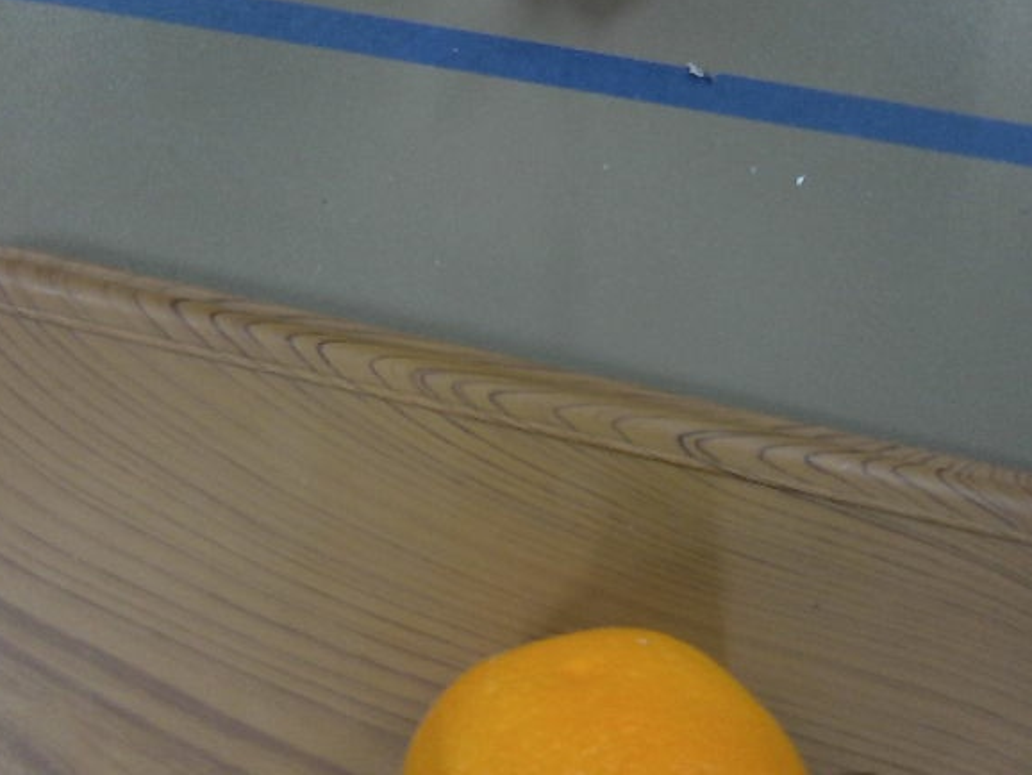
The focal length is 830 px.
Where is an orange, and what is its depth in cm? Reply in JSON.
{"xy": [595, 702], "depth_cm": 13.0}
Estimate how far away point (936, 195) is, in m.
0.198
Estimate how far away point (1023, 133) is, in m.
0.199
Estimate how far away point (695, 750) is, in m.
0.124
